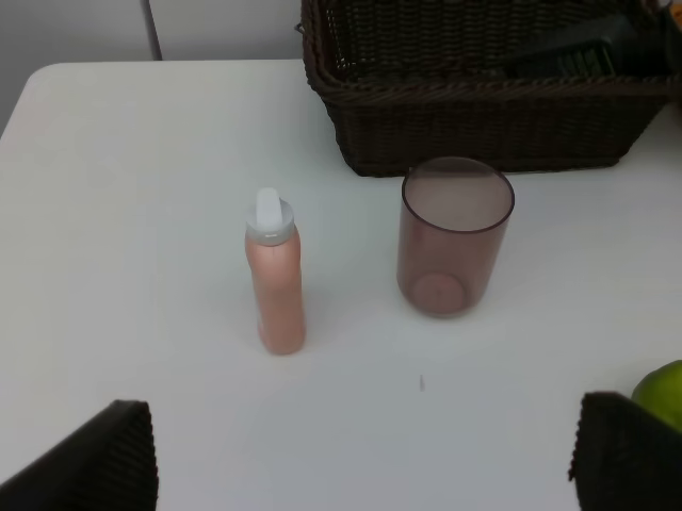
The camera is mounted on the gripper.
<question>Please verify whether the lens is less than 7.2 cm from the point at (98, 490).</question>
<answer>No</answer>
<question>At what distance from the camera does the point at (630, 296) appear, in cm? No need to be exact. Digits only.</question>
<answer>47</answer>
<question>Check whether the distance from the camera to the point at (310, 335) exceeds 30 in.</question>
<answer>No</answer>
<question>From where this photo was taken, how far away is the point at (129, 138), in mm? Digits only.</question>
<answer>589</answer>
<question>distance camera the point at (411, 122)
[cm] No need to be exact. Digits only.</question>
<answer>49</answer>
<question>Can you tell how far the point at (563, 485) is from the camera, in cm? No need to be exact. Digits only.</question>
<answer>38</answer>
